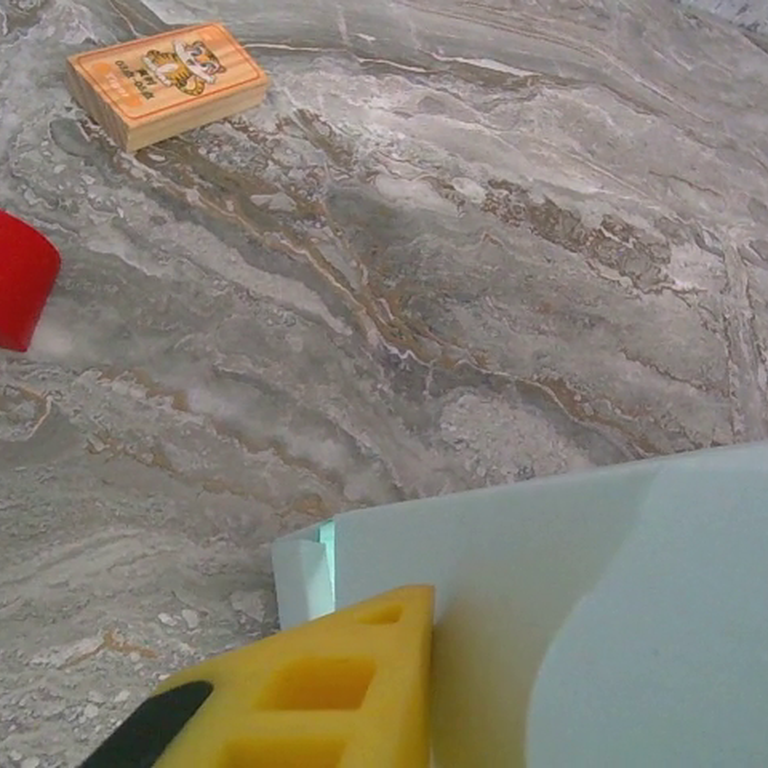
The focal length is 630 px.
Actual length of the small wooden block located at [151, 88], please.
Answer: 62 millimeters
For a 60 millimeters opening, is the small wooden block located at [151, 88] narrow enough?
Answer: Yes
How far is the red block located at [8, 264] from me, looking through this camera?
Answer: 166 millimeters
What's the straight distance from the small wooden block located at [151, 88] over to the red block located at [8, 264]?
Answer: 82 millimeters
